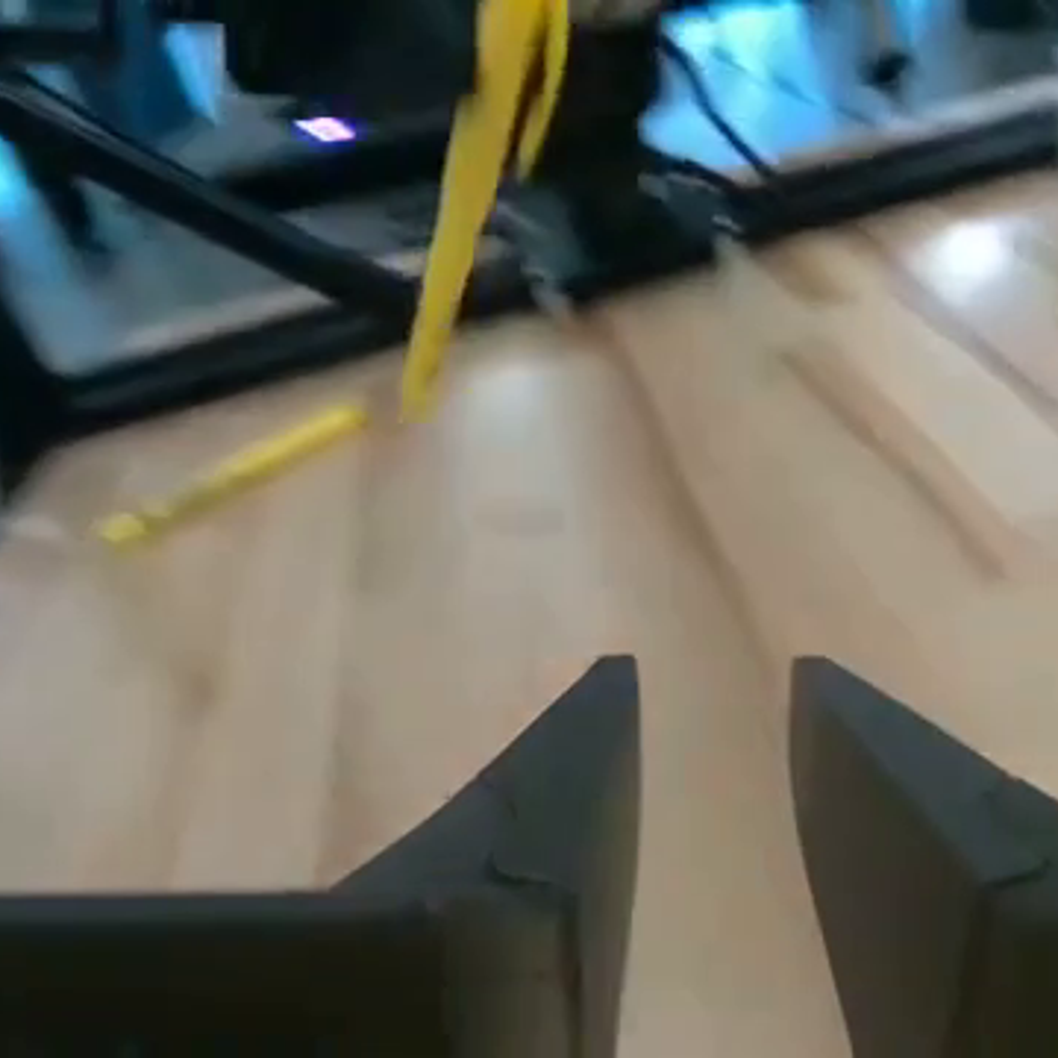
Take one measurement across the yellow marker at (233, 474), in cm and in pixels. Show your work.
Physical size ≈ 13.6 cm
Endpoints: (105, 540), (364, 408)
Size in pixels = √((364 - 105)² + (540 - 408)²) = 291 px
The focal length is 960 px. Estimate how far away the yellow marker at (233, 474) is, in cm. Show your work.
Depth = focal length × physical size / size in pixels = 960 × 13.6 / 291 = 44.9 cm
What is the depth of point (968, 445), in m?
0.357
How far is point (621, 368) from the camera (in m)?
0.473
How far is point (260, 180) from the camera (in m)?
0.817
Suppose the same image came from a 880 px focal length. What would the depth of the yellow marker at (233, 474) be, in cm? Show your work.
Depth = focal length × physical size / size in pixels = 880 × 13.6 / 291 = 41.1 cm
